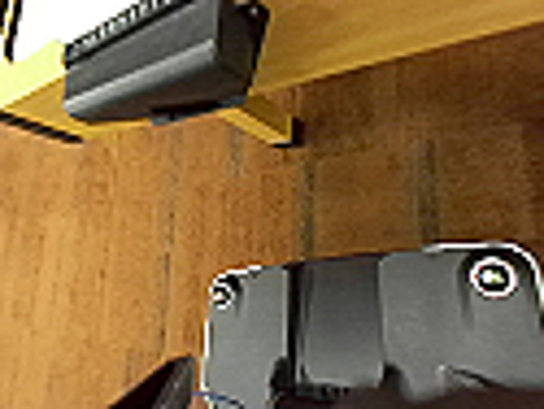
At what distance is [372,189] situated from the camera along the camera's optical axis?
1.029 m

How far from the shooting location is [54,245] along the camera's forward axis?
2.103m

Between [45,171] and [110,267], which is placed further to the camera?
[45,171]

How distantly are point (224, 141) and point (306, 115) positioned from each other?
346 millimetres

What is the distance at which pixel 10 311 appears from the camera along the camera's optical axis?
7.614ft

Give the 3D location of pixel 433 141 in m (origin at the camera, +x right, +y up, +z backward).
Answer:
(0.385, 0.152, -0.960)

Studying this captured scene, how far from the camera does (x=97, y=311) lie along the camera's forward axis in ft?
5.692

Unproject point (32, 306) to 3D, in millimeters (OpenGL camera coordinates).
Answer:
(-1342, -575, -2150)

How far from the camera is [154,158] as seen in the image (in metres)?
1.647

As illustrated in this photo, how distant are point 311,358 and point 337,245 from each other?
1.254 ft

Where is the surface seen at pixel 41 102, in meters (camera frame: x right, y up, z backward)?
(-0.302, 0.134, -0.502)

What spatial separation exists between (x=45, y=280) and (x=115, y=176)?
2.618 ft

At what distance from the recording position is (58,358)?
1883mm

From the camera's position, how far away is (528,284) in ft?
1.836

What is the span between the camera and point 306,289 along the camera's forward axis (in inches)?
32.16

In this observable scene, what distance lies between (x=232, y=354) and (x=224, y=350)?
0.028 m

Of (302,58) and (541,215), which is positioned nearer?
(302,58)

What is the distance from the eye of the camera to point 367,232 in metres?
1.018

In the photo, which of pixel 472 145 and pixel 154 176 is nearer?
pixel 472 145

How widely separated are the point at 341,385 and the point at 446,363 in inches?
7.38

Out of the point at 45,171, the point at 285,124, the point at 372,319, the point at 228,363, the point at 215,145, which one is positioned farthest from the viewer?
the point at 45,171

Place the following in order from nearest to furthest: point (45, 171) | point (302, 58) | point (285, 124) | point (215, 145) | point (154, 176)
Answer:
1. point (302, 58)
2. point (285, 124)
3. point (215, 145)
4. point (154, 176)
5. point (45, 171)

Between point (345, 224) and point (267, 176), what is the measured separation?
31.7cm
